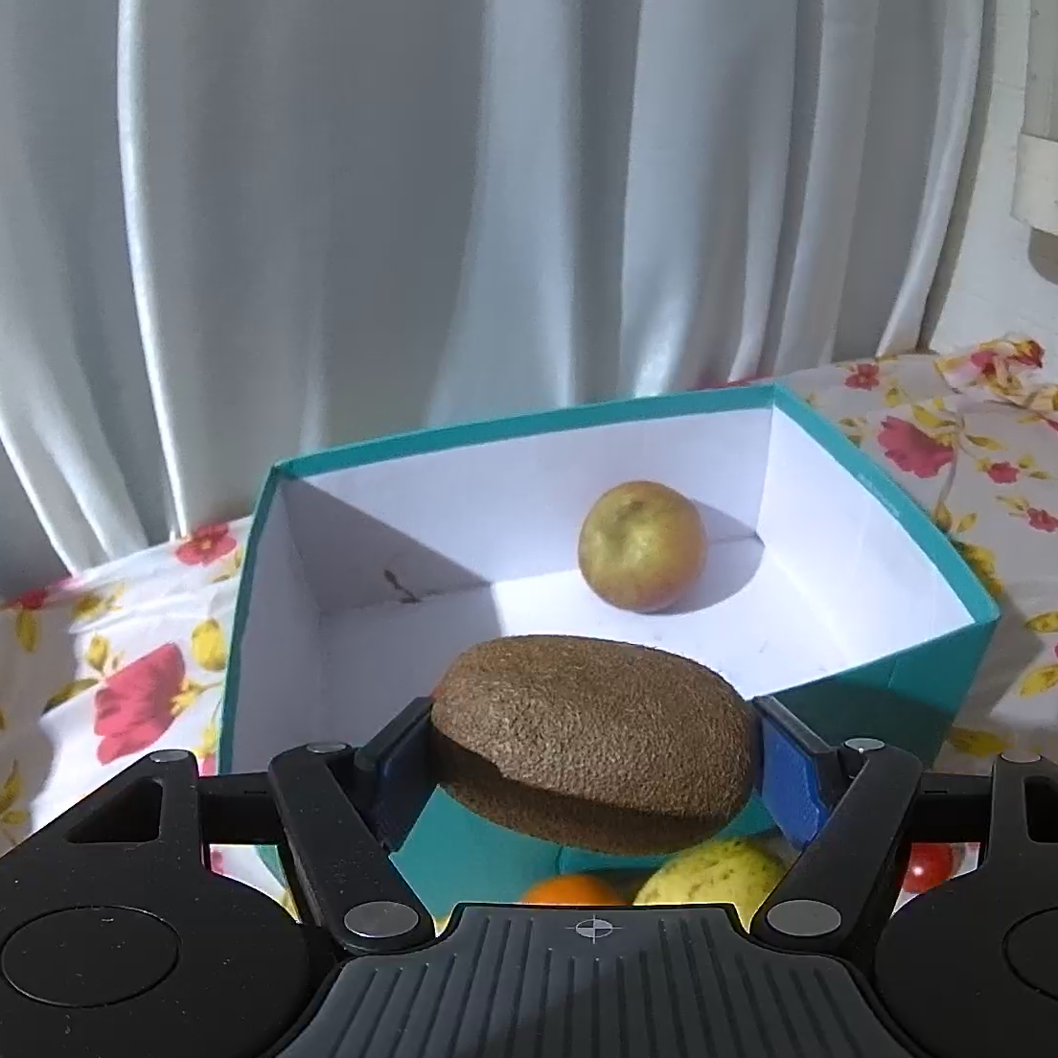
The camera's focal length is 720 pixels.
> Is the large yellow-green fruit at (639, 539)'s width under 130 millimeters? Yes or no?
Yes
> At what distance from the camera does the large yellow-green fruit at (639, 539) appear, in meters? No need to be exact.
The camera is 0.37 meters from the large yellow-green fruit at (639, 539).
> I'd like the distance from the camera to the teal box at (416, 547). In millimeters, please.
Looks like 400 millimeters.
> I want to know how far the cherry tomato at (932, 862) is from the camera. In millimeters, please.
Approximately 231 millimeters.
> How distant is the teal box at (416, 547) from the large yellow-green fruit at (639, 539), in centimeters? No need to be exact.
Best guess: 13 centimeters.
